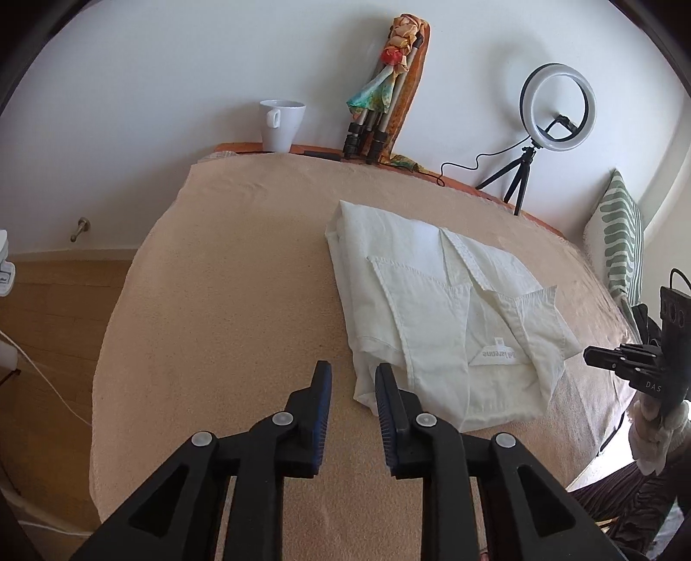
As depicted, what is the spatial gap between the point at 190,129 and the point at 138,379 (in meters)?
0.510

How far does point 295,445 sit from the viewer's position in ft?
0.228

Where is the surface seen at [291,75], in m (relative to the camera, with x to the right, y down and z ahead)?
(-0.107, -0.415, 0.360)

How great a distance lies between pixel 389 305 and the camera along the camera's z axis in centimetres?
17.4

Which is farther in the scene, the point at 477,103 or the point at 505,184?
the point at 505,184

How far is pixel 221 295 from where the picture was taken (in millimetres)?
203

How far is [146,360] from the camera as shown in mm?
147

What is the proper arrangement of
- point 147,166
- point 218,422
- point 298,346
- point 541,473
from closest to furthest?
point 541,473, point 218,422, point 298,346, point 147,166

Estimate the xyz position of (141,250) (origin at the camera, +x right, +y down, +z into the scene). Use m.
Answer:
(-0.203, -0.046, 0.199)

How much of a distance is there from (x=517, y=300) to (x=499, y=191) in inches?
23.40

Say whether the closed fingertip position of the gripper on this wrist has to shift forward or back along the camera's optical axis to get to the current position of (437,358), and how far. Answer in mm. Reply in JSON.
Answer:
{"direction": "forward", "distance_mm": 33}

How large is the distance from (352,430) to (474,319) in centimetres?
13.0

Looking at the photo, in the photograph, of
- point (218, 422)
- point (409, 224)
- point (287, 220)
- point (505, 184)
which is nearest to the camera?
point (218, 422)

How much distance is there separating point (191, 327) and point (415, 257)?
18.9 cm

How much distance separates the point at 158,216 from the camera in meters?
0.529

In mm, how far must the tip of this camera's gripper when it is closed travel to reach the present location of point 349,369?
66

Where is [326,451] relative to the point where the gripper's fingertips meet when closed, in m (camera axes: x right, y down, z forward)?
(-0.014, 0.065, 0.020)

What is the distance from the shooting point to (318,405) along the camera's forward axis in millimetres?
83

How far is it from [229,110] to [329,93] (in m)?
0.198

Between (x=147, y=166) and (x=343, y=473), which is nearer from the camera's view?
(x=343, y=473)

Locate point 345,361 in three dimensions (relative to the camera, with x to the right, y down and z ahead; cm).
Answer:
(-0.2, 4.9, 19.8)

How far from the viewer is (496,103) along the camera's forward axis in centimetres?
43.0

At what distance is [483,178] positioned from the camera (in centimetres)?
60.7

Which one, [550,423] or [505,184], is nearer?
[550,423]

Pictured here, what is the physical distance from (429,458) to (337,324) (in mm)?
159

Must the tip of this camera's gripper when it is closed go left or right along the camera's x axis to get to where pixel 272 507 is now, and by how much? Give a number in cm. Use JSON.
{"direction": "left", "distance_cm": 1.7}

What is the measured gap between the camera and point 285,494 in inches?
4.91
